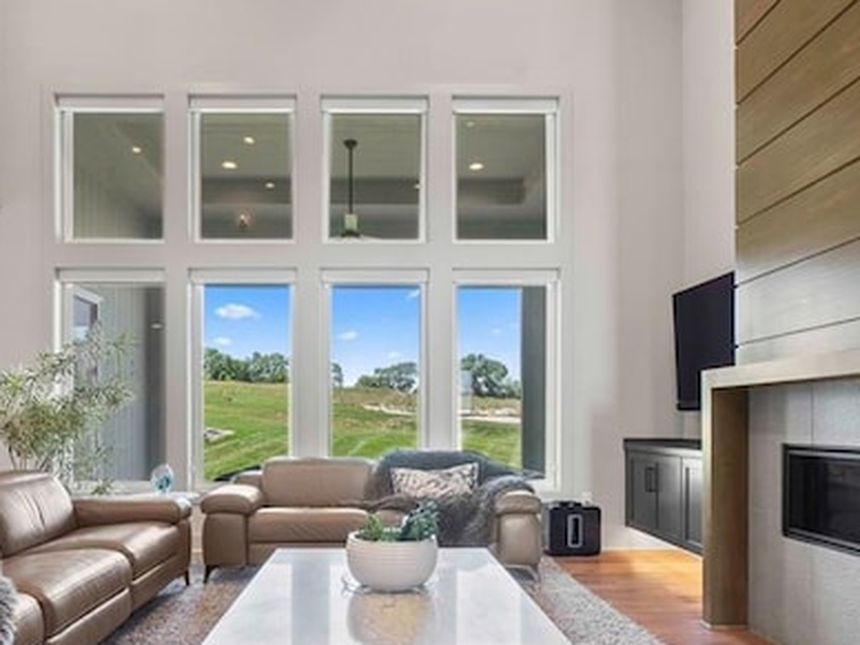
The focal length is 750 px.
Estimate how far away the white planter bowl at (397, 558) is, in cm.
281.4
